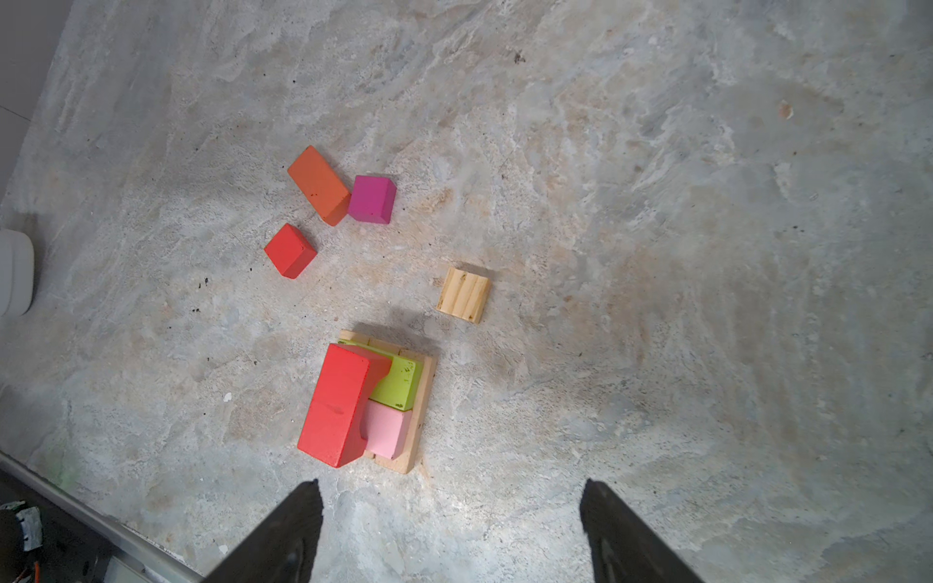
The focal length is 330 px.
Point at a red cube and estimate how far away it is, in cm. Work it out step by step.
Pixel: (289, 249)
Edges: (274, 236), (304, 267)
Apparent span = √((304 − 274)² + (267 − 236)²) = 43 px
True span ≈ 3.5 cm
Distance = focal length × true span ÷ apparent span = 330 × 3.5 ÷ 43 = 26.9 cm
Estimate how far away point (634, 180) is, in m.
0.220
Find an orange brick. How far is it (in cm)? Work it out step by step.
Pixel: (322, 187)
Edges: (299, 156), (344, 216)
Apparent span = √((344 − 299)² + (216 − 156)²) = 75 px
True span ≈ 6.5 cm
Distance = focal length × true span ÷ apparent span = 330 × 6.5 ÷ 75 = 28.6 cm
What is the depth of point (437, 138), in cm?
26.2
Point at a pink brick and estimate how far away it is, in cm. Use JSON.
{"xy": [384, 430], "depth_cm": 21.0}
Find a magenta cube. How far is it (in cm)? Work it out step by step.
Pixel: (374, 189)
Edges: (351, 195), (393, 203)
Apparent span = √((393 − 351)² + (203 − 195)²) = 43 px
True span ≈ 3.5 cm
Distance = focal length × true span ÷ apparent span = 330 × 3.5 ÷ 43 = 26.9 cm
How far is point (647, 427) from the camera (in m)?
0.200
